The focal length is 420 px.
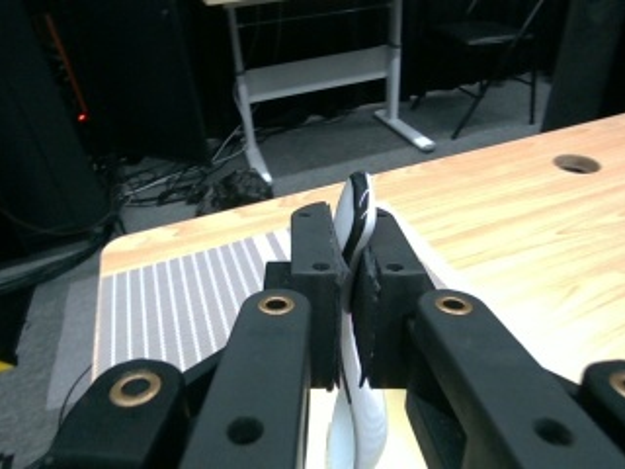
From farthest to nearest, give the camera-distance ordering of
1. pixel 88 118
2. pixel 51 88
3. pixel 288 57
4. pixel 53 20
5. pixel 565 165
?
pixel 288 57 > pixel 88 118 > pixel 53 20 > pixel 51 88 > pixel 565 165

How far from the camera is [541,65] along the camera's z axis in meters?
2.315

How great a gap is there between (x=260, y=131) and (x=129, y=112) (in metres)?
0.671

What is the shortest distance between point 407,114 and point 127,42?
1.394 m

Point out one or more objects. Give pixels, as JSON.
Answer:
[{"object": "spoon", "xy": [358, 221]}]

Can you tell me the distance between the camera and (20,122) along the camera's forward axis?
1240 millimetres

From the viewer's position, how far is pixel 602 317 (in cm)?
32.1

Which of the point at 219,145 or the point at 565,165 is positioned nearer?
the point at 565,165

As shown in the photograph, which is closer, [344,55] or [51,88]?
[51,88]

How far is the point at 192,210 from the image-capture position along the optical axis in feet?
5.589

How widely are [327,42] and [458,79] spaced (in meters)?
0.824

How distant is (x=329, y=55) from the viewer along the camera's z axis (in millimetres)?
1932

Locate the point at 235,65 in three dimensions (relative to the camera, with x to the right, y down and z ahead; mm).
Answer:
(-330, -723, 1796)

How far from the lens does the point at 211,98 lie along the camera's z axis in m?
2.059

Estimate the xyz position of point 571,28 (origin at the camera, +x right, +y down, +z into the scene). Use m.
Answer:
(0.814, -0.648, 1.337)

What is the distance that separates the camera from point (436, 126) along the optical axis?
2.113m

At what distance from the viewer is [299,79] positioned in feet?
6.356

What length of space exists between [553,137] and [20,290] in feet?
4.975
